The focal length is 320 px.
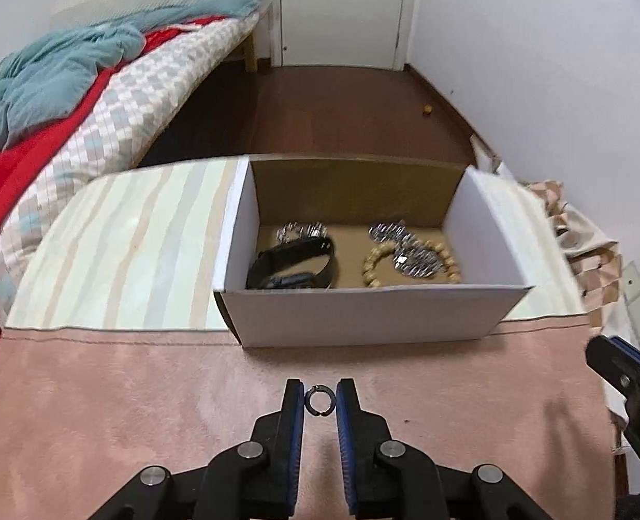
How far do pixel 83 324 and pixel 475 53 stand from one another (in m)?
1.648

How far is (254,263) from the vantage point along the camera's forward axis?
0.737 ft

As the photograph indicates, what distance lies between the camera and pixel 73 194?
1.068ft

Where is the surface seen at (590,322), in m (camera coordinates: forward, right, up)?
(0.225, 0.267, -0.049)

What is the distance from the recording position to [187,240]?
264mm

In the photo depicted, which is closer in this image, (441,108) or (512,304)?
(512,304)

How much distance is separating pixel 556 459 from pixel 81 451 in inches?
13.65

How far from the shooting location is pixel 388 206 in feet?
0.868

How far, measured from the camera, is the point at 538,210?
0.305m

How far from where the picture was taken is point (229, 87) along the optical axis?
164.5 cm

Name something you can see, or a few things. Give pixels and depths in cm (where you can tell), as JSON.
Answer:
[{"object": "small dark ring", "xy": [319, 400]}, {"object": "striped cover", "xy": [134, 244], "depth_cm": 26.1}, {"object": "bead bracelet", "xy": [369, 265]}, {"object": "black band", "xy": [294, 265]}, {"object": "pink cloth", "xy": [134, 420], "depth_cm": 16.5}, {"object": "white box", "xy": [367, 311], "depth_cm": 17.0}]

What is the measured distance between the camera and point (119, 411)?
0.167 metres

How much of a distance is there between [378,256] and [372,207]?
45 mm

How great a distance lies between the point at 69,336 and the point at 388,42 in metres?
2.385

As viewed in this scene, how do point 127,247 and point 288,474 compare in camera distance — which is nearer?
point 288,474

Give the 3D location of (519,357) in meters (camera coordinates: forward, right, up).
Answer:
(0.205, 0.157, -0.071)

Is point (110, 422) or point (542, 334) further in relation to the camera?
point (542, 334)

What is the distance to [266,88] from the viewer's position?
63.81 inches
